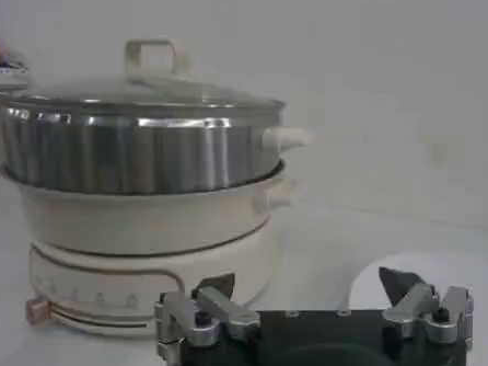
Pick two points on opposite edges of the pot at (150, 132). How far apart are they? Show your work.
Actual span ≈ 24.7 cm
Opposite edges: (0, 122), (280, 112)
Apparent span = √((280 − 0)² + (122 − 112)²) = 280 px
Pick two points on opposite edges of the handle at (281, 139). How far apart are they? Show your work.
Actual span ≈ 5.1 cm
Opposite edges: (262, 139), (313, 139)
Apparent span = 313 − 262 = 51 px
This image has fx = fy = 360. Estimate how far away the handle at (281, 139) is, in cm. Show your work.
Distance from the camera = focal length × actual span ÷ apparent span = 360 × 5.1 ÷ 51 = 36.0 cm
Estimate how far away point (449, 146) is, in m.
0.668
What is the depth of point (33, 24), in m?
0.840
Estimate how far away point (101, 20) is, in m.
0.790
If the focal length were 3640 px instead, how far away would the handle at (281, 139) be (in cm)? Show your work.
Distance from the camera = focal length × actual span ÷ apparent span = 3640 × 5.1 ÷ 51 = 364.0 cm
